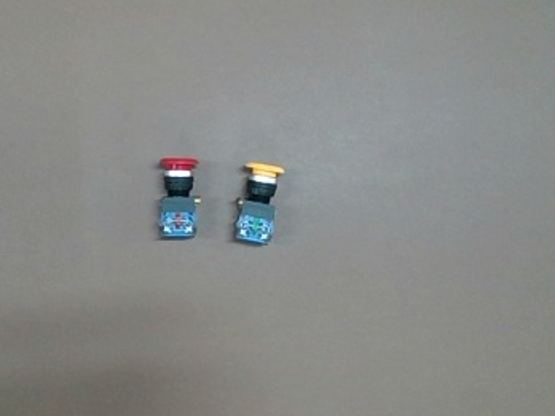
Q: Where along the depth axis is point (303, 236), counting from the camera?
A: The camera sees point (303, 236) at a depth of 24.9 in.
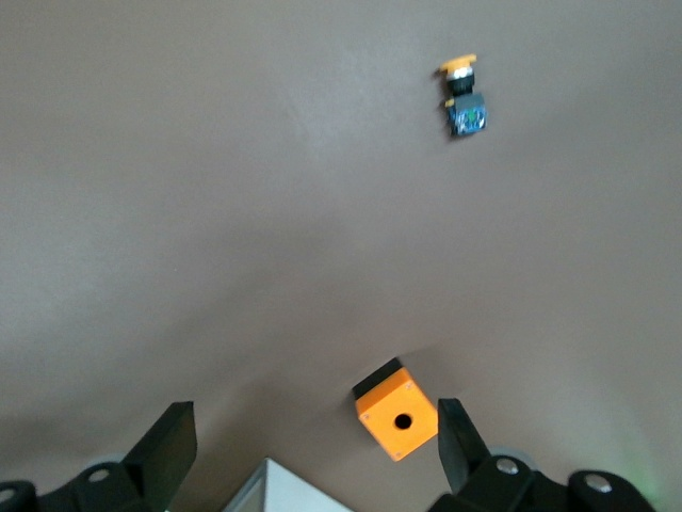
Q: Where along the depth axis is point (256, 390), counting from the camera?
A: The camera sees point (256, 390) at a depth of 19.8 in.
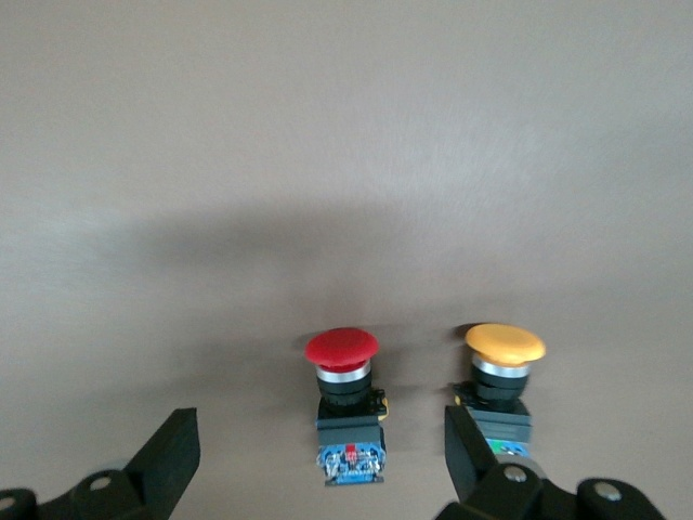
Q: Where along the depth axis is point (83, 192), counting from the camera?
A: The camera sees point (83, 192) at a depth of 9.0 in.
